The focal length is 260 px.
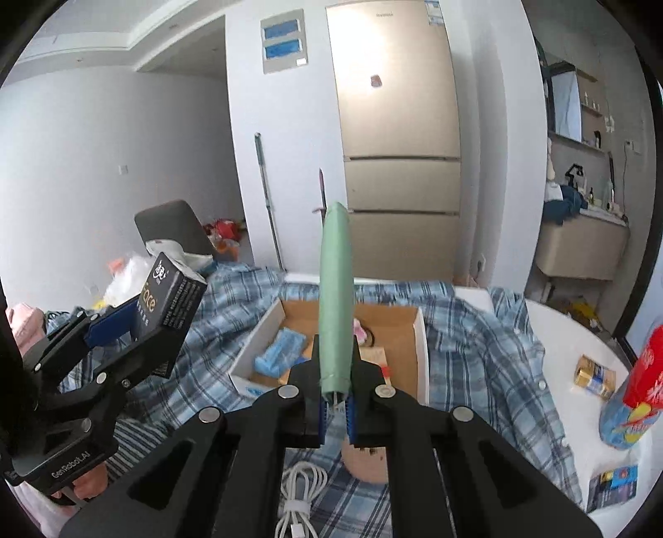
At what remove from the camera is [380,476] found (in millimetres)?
187

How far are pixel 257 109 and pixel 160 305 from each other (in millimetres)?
1836

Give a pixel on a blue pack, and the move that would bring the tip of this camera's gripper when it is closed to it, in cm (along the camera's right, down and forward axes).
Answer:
(280, 352), offset (-7.0, 6.8, 20.6)

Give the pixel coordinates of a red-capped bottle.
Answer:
(634, 389)

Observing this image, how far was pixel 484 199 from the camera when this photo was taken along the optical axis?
127.2 cm

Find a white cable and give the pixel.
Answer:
(298,497)

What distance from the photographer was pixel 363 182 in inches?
42.28

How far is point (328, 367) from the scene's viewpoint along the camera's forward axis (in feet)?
0.26

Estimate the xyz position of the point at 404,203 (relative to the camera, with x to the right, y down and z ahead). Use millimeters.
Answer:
(328, -325, 1068)

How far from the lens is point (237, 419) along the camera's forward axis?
69mm

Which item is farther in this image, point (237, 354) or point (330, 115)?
point (330, 115)

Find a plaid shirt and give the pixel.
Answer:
(497, 339)

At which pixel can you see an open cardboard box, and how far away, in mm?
(421,331), 339 mm

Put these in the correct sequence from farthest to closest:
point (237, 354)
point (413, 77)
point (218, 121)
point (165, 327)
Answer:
point (218, 121)
point (413, 77)
point (237, 354)
point (165, 327)

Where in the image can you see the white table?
(572, 339)

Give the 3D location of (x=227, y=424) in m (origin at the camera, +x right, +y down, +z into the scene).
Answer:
(-0.032, 0.047, 0.066)

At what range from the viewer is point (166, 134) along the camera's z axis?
2.12m

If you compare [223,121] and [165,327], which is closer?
[165,327]

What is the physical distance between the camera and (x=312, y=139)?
1.48 meters

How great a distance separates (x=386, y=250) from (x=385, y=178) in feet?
1.14

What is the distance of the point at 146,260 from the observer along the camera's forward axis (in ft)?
1.50

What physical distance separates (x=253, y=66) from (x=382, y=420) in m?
2.03

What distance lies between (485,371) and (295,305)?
12.54 inches
